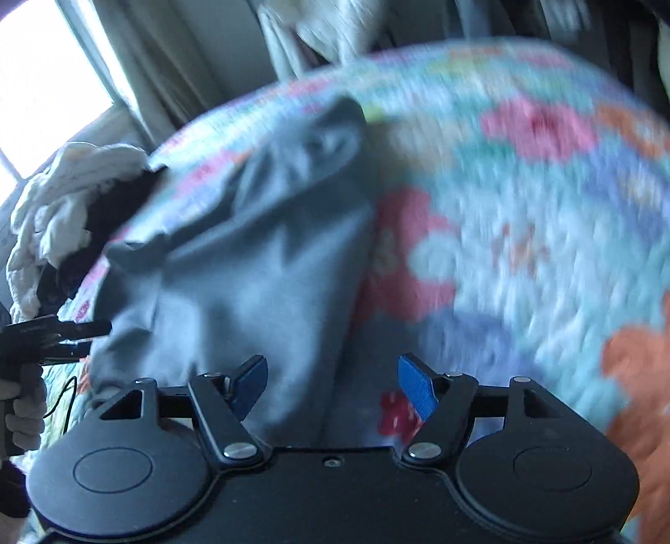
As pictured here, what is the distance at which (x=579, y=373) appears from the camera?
138mm

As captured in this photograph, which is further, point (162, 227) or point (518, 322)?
point (162, 227)

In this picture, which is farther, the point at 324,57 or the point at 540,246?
the point at 324,57

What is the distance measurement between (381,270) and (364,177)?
11.4 centimetres

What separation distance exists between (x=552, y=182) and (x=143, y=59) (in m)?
1.669

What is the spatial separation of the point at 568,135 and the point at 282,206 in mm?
357

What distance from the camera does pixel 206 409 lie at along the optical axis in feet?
0.238

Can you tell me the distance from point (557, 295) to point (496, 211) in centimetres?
9.5

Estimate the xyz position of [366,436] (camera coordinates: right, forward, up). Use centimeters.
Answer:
(2.2, 17.0, -8.4)

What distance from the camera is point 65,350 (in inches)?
9.86

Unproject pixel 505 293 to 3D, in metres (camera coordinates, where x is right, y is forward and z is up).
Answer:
(0.117, 0.187, -0.001)

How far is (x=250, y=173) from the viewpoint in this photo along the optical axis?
1.194 feet

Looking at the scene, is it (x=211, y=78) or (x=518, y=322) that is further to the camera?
(x=211, y=78)

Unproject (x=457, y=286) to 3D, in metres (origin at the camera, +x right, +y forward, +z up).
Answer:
(0.089, 0.206, 0.003)

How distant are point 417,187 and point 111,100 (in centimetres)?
172.7

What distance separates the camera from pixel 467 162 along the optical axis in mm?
289

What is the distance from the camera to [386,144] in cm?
37.1

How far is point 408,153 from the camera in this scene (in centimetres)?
33.9

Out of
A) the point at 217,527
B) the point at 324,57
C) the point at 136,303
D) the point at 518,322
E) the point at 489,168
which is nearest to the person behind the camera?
the point at 217,527

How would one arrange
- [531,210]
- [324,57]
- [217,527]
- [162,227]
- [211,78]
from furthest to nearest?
[211,78] → [324,57] → [162,227] → [531,210] → [217,527]

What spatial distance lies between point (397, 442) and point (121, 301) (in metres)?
0.358

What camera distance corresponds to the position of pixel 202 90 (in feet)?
4.483

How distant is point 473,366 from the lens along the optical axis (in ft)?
0.558
